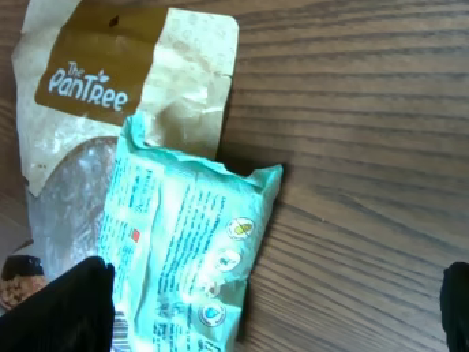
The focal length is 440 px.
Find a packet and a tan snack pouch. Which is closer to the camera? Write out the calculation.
Packet: pixel (187, 210), depth ≈ 18.7 cm
Tan snack pouch: pixel (111, 62), depth ≈ 23.0 cm
Depths: 18.7 < 23.0
Closer: packet
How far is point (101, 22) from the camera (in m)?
0.242
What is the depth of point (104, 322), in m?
0.091
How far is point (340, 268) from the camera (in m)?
0.196
